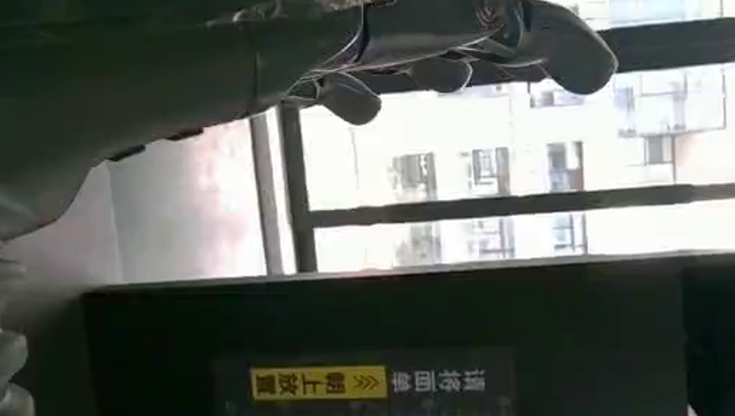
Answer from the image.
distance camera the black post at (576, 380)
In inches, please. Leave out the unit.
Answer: 14.0
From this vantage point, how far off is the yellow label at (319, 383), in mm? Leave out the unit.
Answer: 399
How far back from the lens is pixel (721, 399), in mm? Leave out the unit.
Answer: 334
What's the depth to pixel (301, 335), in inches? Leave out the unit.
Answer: 15.8
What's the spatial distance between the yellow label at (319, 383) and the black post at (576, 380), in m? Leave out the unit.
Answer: 0.164
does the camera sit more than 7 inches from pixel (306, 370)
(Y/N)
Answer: Y.
